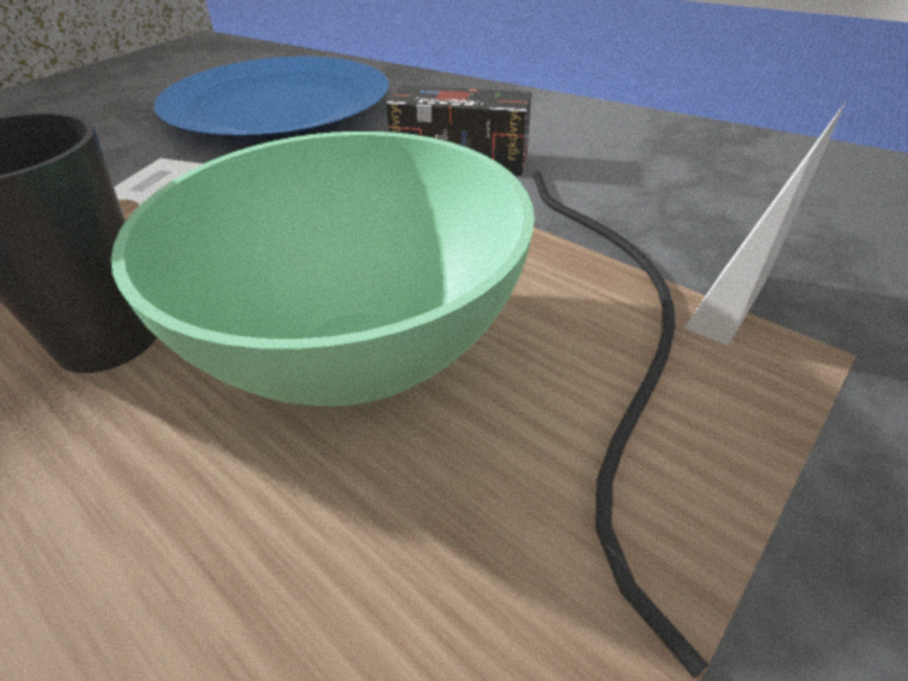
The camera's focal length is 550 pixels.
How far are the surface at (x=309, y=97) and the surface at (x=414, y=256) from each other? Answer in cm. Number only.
37.5
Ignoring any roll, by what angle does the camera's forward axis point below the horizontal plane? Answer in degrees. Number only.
42
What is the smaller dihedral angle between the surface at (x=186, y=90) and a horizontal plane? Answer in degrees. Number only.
20
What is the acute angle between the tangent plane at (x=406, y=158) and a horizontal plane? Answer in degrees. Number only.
80
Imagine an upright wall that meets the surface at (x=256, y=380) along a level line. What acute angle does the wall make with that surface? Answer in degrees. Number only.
19
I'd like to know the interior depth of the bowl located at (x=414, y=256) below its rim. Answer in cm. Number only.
8.5
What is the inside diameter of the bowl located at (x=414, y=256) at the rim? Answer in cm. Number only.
17.1
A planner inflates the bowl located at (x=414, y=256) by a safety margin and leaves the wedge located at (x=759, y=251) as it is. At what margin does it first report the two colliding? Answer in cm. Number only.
10.9
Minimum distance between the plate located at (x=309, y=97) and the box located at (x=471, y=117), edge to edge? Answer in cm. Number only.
5.2
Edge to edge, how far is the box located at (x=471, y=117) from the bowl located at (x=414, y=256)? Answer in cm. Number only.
14.3
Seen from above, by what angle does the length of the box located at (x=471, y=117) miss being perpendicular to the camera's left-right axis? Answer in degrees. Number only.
78
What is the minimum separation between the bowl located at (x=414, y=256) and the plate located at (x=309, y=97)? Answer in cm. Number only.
19.9
